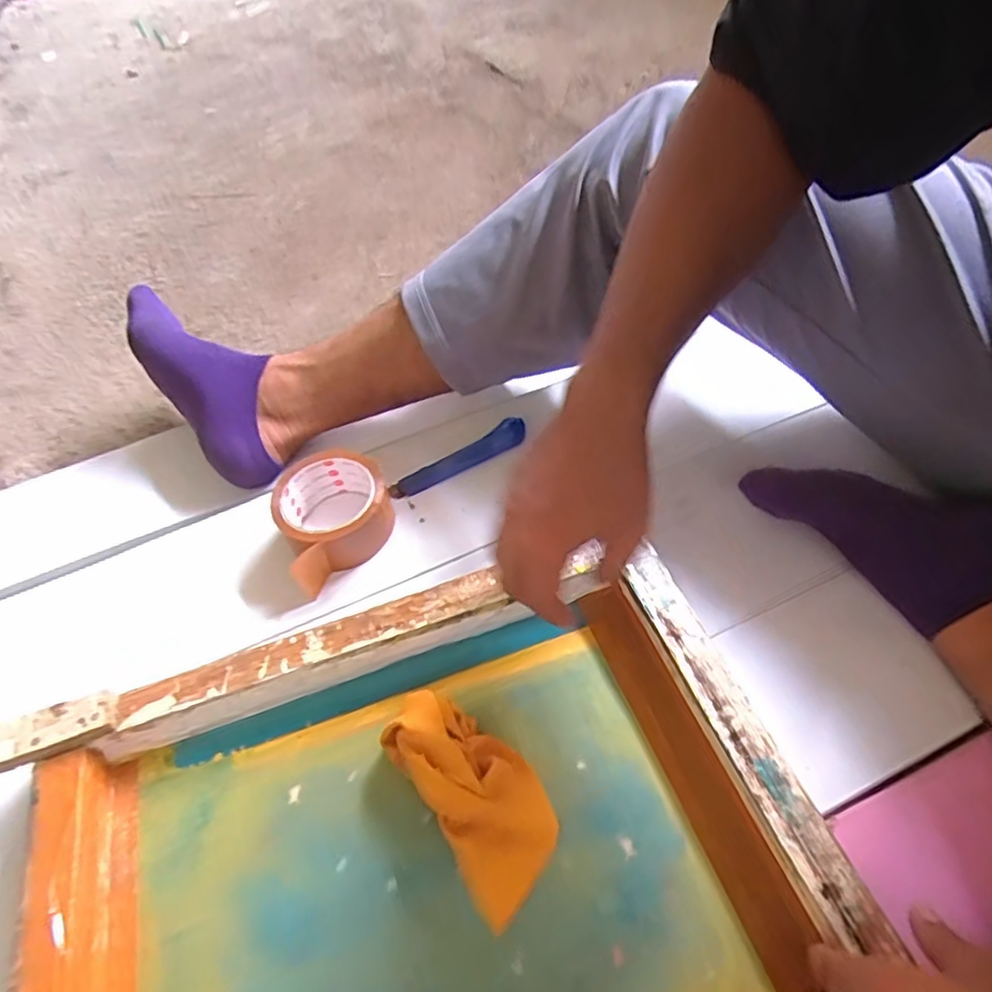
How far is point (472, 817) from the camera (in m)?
0.413
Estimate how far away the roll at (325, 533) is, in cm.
56.4
